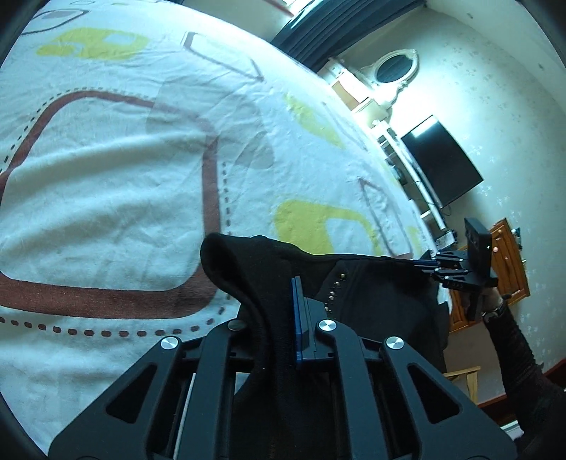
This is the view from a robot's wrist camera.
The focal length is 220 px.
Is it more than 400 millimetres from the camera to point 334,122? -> Yep.
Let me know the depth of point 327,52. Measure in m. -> Approximately 2.305 metres.
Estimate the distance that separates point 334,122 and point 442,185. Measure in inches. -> Approximately 60.0 inches.
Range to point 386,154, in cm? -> Approximately 194.8 centimetres.
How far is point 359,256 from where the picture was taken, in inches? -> Approximately 10.5 inches.
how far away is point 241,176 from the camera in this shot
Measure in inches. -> Approximately 8.8 inches.
